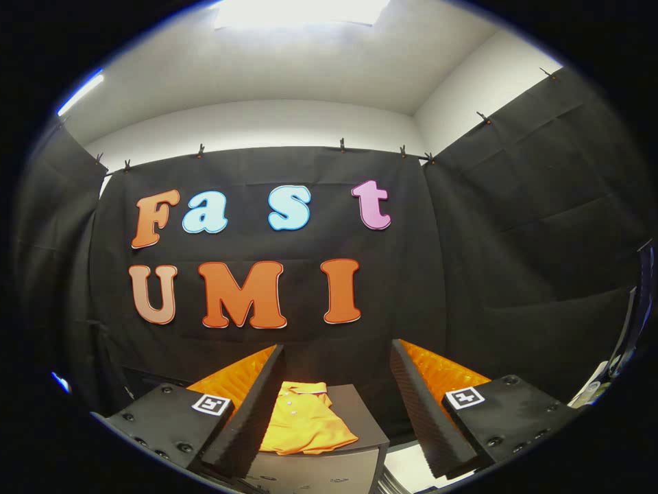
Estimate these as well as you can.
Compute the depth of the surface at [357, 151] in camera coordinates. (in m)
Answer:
1.192 metres.
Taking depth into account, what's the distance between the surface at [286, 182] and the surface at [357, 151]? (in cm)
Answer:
48.8 centimetres.
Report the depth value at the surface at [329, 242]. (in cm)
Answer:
100.5 centimetres.
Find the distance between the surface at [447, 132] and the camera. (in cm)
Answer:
160.3 centimetres.
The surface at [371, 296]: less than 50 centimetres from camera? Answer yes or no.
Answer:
No.
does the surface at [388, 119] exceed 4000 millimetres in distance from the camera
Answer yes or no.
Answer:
No.
